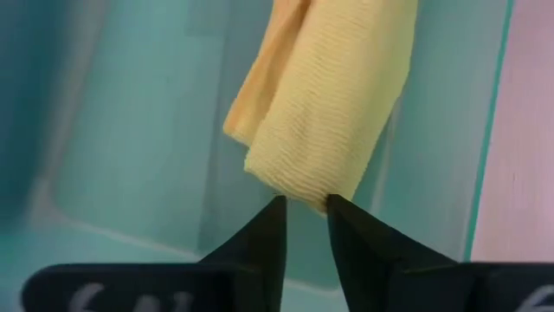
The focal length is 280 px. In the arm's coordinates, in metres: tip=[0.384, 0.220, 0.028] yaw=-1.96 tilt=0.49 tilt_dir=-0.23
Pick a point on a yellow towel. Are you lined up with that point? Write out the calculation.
Yellow towel: at (325, 103)
Going straight down, the gripper lands at: (305, 207)
Gap right in the picture ~ 0.007 m
Gap up in the picture ~ 0.039 m
Picture right, in the arm's axes = (cos(yaw), sin(yaw)) = (cos(-1.96), sin(-1.96)) = (-0.379, -0.925)
Picture up, in the arm's axes = (-sin(yaw), cos(yaw)) = (0.925, -0.379)
Move = gap right * picture right + gap up * picture up = 0.007 * (-0.379, -0.925) + 0.039 * (0.925, -0.379) = (0.033, -0.021) m
Target = tip + move = (0.384, 0.220) + (0.033, -0.021) = (0.417, 0.199) m
Distance to move = sqrt(0.033**2 + (-0.021)**2) = 0.039 m
Lined up (within 0.02 m)? 0.039 >= 0.02, so no
